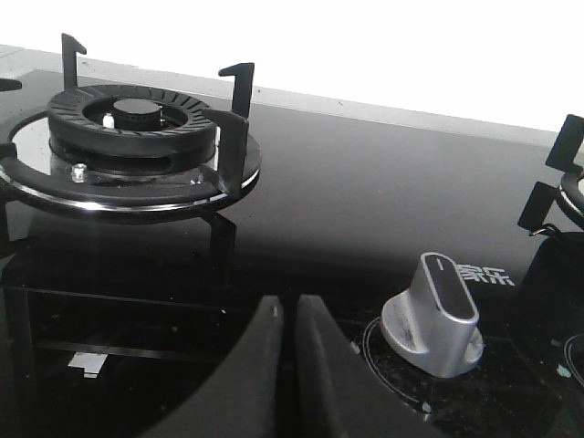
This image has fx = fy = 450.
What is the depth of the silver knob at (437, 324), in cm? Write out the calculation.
Physical span ≈ 3.8 cm
Edges: (409, 362), (467, 286)
Span in the image = √((467 - 409)² + (362 - 286)²) = 96 px
Depth = focal length × physical span / span in the image = 450 × 3.8 / 96 = 17.8 cm
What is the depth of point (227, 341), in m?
0.19
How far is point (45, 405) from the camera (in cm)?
15.1
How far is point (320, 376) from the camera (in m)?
0.08
